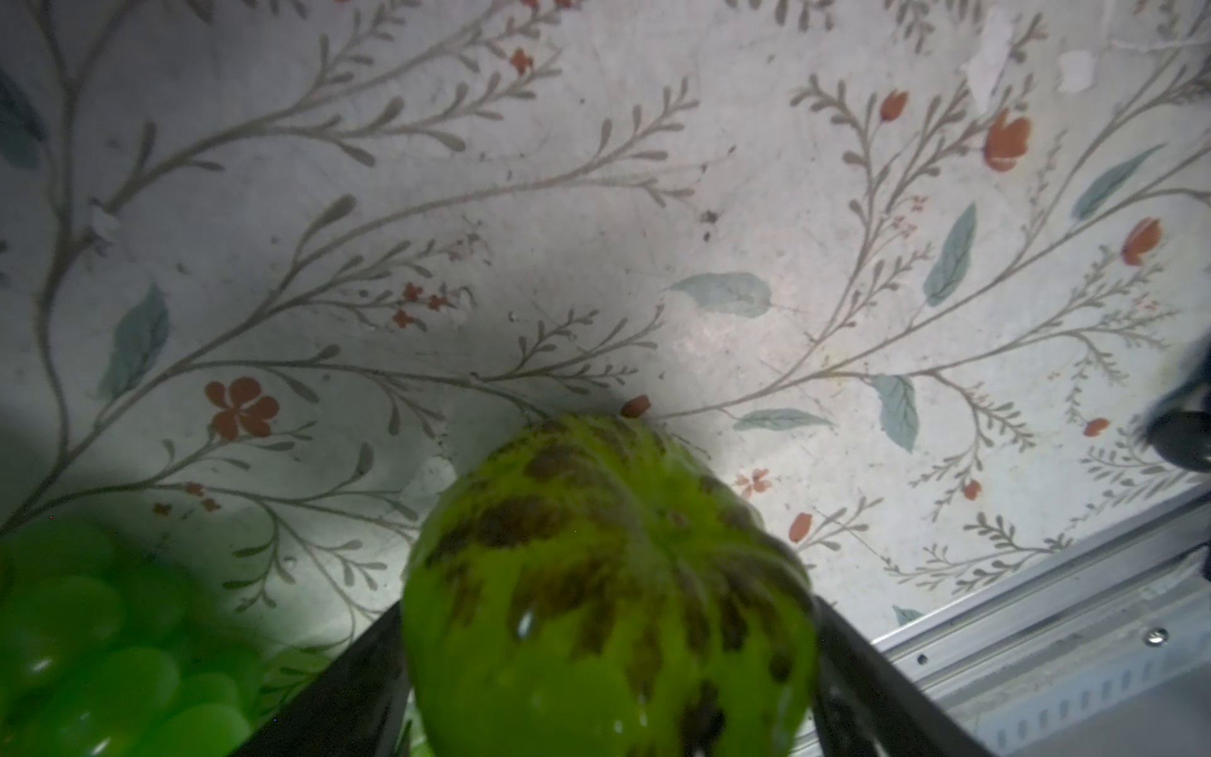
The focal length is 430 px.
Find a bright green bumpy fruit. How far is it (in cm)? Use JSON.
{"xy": [607, 605], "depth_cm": 5.7}
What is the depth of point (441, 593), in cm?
6.1
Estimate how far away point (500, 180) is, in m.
0.09
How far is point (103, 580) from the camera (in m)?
0.09
